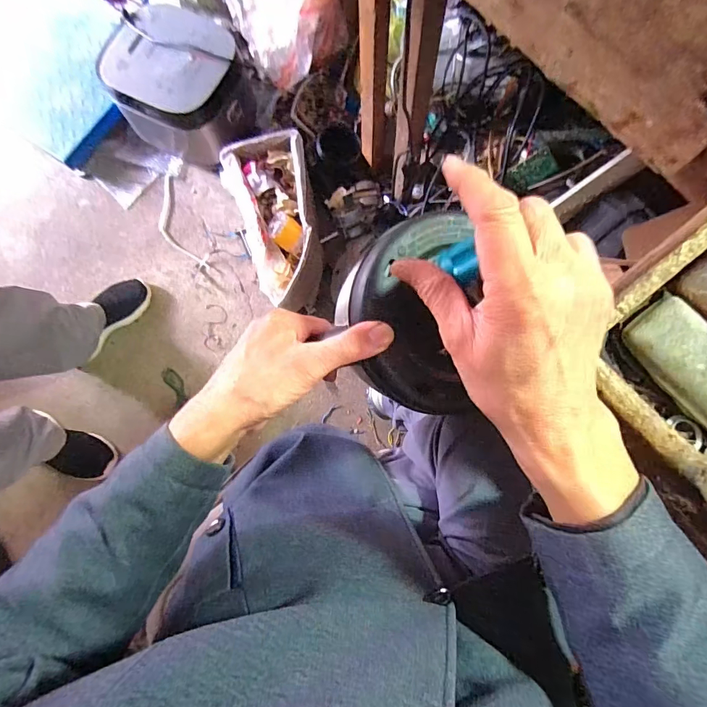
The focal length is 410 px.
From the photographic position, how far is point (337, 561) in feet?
1.125

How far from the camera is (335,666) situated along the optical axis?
21.0 centimetres

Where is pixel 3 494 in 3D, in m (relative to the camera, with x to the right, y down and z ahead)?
(-0.883, 0.355, 1.019)

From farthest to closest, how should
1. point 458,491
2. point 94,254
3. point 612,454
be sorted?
point 94,254 > point 458,491 > point 612,454

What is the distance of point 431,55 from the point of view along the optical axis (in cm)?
66.3

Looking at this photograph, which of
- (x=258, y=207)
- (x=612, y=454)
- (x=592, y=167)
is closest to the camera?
(x=612, y=454)

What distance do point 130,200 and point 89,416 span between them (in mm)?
594

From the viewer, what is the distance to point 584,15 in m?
0.376

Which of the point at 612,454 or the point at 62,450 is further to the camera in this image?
the point at 62,450

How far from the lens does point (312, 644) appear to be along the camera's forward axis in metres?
0.218

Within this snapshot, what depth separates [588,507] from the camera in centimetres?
22.3

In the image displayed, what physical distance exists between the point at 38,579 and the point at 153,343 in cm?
89.6

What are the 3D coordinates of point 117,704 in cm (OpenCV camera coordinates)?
(-9.8, 14.6, 16.7)

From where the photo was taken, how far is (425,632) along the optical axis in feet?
0.808

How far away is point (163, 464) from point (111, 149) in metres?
1.311

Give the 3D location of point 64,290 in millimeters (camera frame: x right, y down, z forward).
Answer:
(-770, -167, 1092)

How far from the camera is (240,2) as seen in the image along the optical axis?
3.119ft

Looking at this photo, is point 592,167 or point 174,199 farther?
point 174,199

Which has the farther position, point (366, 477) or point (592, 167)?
point (592, 167)

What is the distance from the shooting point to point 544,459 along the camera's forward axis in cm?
22.8

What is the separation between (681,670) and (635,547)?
0.067 m

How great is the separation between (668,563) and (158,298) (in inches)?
43.61

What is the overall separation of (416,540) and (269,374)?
0.705 feet
